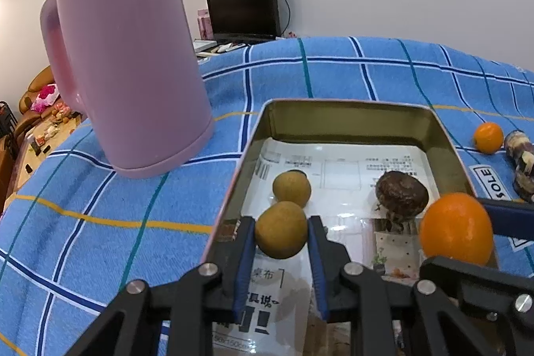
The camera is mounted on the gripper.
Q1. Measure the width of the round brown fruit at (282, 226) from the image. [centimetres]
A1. 2.6 cm

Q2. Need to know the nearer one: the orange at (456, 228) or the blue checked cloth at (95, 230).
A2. the orange

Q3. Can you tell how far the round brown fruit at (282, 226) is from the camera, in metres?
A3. 0.106 m

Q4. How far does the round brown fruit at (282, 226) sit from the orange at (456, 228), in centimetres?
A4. 7.6 cm

